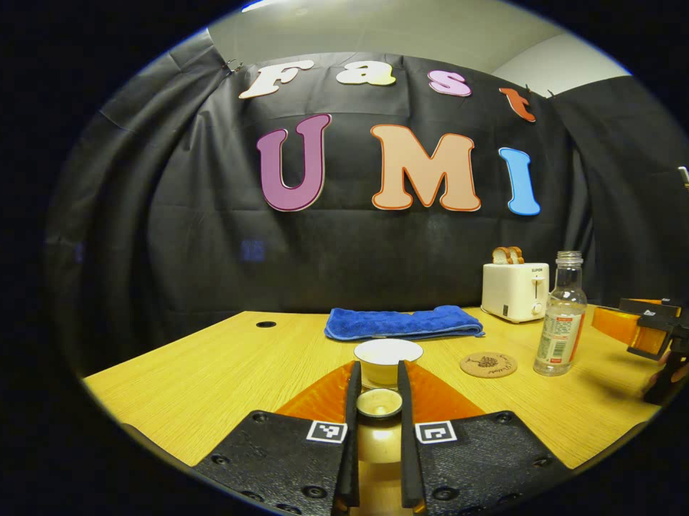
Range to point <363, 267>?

About 65.0 centimeters

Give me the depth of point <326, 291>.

About 67.6 centimeters

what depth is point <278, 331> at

About 50.7 centimeters

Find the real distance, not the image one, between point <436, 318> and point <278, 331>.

About 36.6 centimeters

